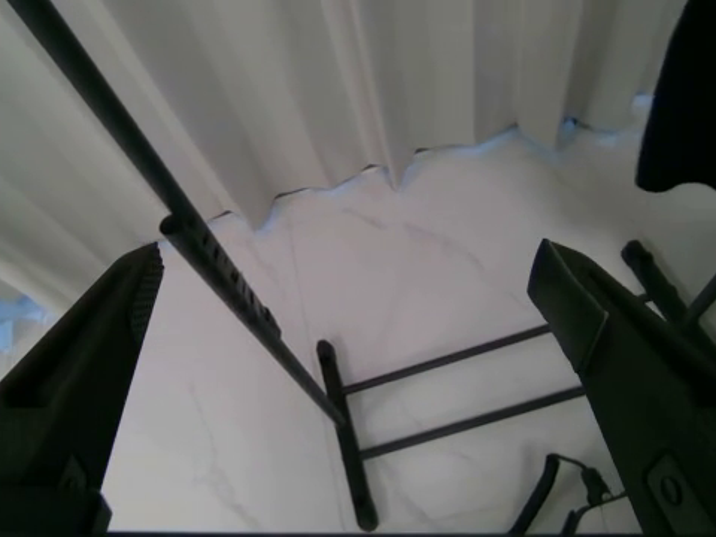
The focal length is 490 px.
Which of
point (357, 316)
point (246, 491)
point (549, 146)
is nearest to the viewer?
point (246, 491)

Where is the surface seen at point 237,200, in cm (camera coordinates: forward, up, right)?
(127.5, 17.9, -32.1)

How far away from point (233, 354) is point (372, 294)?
36.7cm

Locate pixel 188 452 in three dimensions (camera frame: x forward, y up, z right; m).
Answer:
(1.058, -0.414, -0.380)

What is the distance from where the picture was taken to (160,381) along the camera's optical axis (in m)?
1.16

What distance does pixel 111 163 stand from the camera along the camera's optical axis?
1.14m

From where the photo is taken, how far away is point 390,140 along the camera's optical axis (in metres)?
1.24

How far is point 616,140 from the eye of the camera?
4.293ft

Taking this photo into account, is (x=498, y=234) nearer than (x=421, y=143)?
Yes

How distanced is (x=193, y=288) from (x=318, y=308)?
0.36 metres

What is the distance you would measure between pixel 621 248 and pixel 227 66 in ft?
3.13

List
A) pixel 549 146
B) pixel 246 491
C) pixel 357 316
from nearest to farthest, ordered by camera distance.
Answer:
pixel 246 491, pixel 357 316, pixel 549 146

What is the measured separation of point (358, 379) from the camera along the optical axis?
3.569 ft

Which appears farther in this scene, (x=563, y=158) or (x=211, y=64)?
(x=563, y=158)

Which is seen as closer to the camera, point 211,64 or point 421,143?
point 211,64

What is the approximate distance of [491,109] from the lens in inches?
52.94

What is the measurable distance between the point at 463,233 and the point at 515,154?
0.28m

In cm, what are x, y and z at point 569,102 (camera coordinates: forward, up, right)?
(129.1, 41.9, 52.7)

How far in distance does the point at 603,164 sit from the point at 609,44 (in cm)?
27.8

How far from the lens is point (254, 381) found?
1.13 m

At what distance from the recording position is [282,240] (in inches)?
52.05

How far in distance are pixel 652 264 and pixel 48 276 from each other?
1.43 metres

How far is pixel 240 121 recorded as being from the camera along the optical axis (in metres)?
1.16
